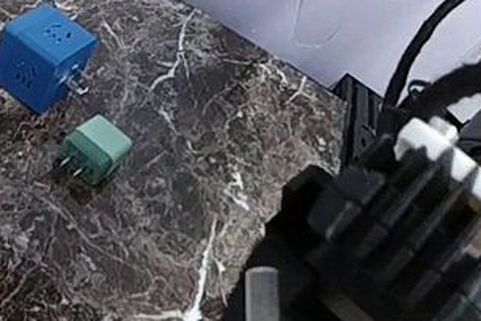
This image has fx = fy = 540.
Input: Identify which is larger in the physical world, the blue cube @ (46, 49) or the dark green plug block @ (98, 145).
Output: blue cube
Input: i want the dark green plug block @ (98, 145) where the blue cube @ (46, 49) is. how far left/right, up/down and forward/back in camera terms? Measure in centimeters.
Output: left by 4.0, up by 7.3, back by 1.5
